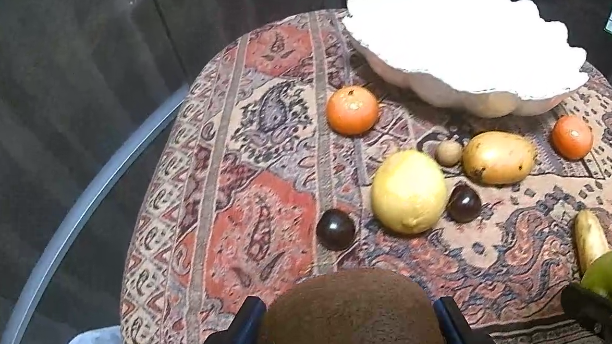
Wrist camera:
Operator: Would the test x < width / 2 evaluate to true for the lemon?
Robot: no
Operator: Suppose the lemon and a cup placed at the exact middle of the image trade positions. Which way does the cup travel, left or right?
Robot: right
